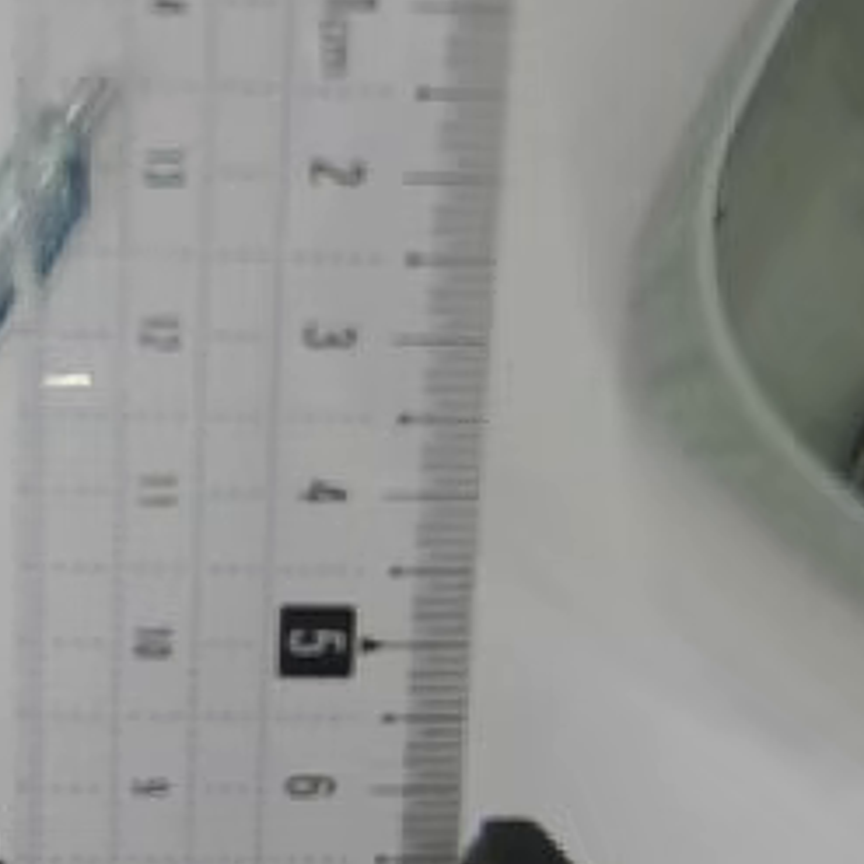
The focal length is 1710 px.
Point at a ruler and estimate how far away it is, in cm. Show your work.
Pixel: (243, 547)
Opposite edges: (19, 574), (470, 586)
Size in pixels = sqrt((470 - 19)^2 + (586 - 574)^2) = 451 px
Actual size: about 3.1 cm
Depth = focal length * actual size / size in pixels = 1710 * 3.1 / 451 = 11.8 cm
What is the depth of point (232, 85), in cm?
11.2
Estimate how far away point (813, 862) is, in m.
0.29
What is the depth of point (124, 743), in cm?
12.0
